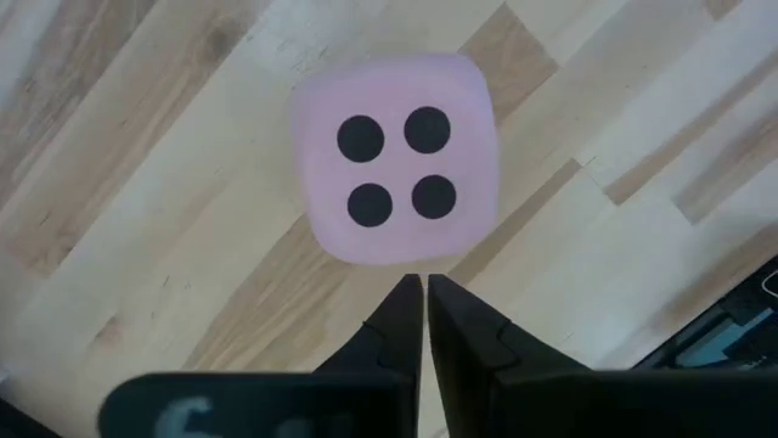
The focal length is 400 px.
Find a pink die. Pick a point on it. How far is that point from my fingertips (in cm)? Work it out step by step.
Where the fingertips would meet: pixel (428, 291), depth ≈ 11.0 cm
Pink die: pixel (393, 117), depth ≈ 14.4 cm
Forward = object depth - fingertip depth = 14.4 - 11.0 = 3.4 cm
Right of the fingertips ≈ -0.9 cm
Down from the fingertips ≈ -5.7 cm
Straight-line distance = √(forward² + right² + down²) = √(3.4² + (-0.9)² + (-5.7)²) = 6.7 cm
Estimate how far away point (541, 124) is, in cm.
22.3
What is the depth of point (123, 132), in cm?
22.0
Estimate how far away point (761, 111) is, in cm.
22.3
